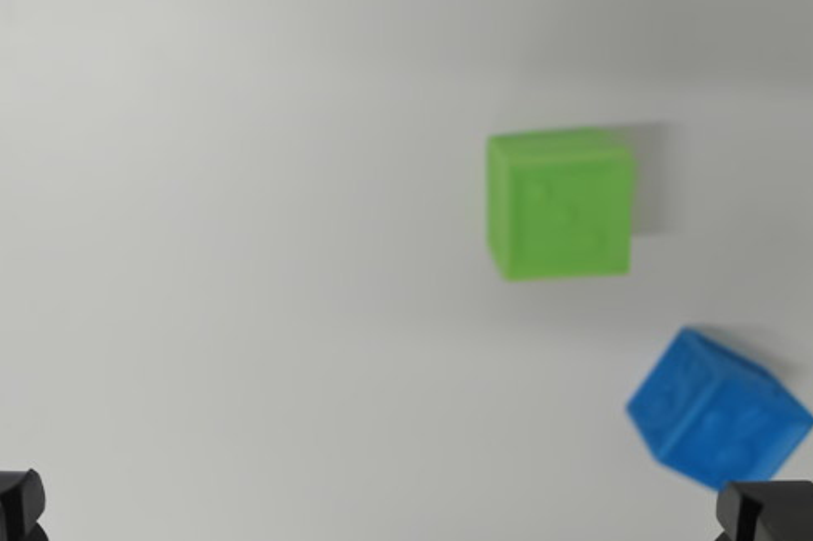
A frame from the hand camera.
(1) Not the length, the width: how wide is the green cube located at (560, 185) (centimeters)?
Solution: About 6.2 cm, judging by the image.
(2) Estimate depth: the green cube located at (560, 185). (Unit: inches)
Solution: Depth: 14.1 in.
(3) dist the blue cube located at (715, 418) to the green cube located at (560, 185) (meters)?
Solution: Around 0.138 m, point to point.
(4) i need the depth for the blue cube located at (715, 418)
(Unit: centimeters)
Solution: Somewhere near 39.7 cm.
